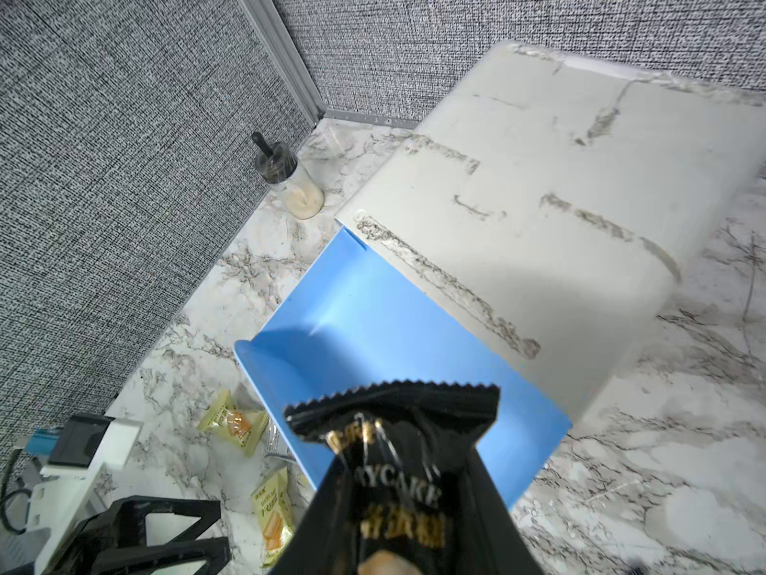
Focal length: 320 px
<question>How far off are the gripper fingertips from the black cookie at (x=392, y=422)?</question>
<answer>About 27 mm.</answer>
